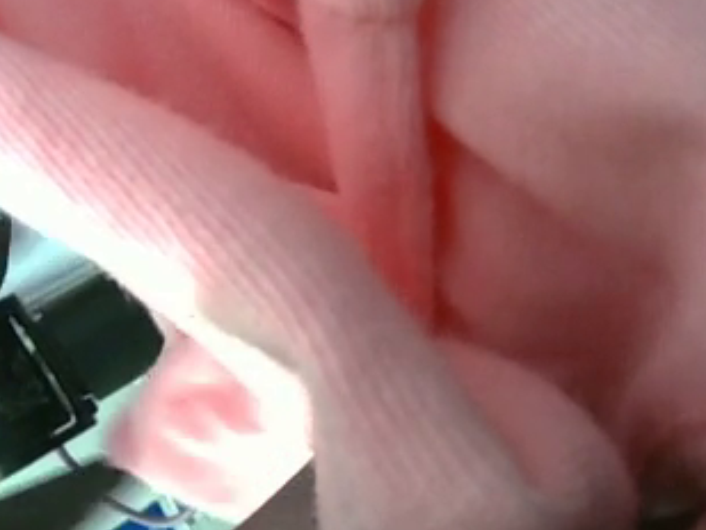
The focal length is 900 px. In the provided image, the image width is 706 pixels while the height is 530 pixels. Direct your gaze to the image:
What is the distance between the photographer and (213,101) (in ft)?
0.359

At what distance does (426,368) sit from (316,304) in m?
0.011

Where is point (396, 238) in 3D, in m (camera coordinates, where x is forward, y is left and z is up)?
(0.093, -0.005, 0.003)

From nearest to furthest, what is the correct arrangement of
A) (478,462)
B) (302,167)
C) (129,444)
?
1. (478,462)
2. (302,167)
3. (129,444)

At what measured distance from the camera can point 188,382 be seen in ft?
0.602

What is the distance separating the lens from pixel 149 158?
3.26 inches

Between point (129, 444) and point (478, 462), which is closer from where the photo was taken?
point (478, 462)

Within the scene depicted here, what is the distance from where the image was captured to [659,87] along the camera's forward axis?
77 mm

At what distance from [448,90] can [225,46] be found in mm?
34

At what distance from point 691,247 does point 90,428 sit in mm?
440

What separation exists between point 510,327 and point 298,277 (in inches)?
1.02

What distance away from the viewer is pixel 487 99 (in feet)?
0.286

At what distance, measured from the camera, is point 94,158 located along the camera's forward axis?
0.084 meters

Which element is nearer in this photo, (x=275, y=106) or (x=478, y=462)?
(x=478, y=462)

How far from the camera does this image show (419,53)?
9.1 centimetres

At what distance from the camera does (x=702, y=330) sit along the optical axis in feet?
0.249

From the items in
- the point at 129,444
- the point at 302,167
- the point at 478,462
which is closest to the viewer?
the point at 478,462

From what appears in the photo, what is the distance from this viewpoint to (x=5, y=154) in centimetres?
8.8

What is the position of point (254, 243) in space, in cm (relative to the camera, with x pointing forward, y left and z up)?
(7.8, 0.8, 0.2)

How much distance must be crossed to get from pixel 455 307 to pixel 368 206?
1.4 centimetres

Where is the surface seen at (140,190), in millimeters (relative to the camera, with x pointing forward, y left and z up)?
(82, 19, 7)
